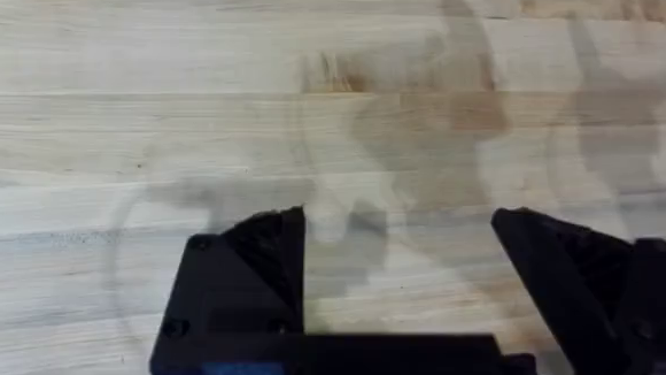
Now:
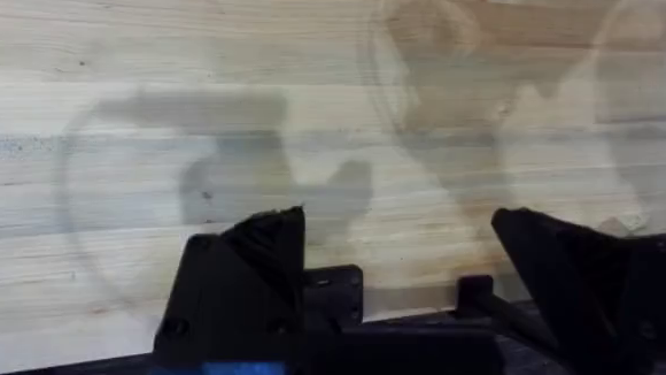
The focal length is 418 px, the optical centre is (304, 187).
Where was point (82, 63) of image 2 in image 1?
[139, 166]
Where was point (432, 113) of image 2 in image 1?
[453, 193]
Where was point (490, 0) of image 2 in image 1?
[498, 89]
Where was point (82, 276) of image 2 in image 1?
[129, 360]
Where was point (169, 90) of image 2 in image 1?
[212, 184]
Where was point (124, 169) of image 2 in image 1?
[171, 257]
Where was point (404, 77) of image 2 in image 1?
[424, 162]
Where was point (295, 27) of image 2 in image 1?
[321, 124]
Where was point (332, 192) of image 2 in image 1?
[362, 272]
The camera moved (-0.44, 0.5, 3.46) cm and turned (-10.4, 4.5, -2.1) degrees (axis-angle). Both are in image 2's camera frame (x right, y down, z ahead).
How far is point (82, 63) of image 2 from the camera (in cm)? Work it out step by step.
In image 1: (139, 166)
Lens distortion: small
Without the rotation = (139, 166) rotated by (10.4, -4.5, 2.1) degrees = (97, 79)
Shift in y = 79 - 63 = 16 px
Pixels from centre = 79 - 187 = -108 px
Depth = (focal length * move down - pixels from centre * move ahead) / shift = (418 * 0.5 - (-108) * 3.46) / 16 = (209 - (-373.68)) / 16 = 582.68 / 16 = 36.4 cm
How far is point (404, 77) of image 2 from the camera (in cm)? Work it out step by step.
In image 1: (424, 162)
Lens distortion: small
Without the rotation = (424, 162) rotated by (10.4, -4.5, 2.1) degrees = (394, 89)
Shift in y = 89 - 77 = 12 px
Pixels from centre = 89 - 187 = -98 px
Depth = (focal length * move down - pixels from centre * move ahead) / shift = (418 * 0.5 - (-98) * 3.46) / 12 = (209 - (-339.08)) / 12 = 548.08 / 12 = 45.7 cm
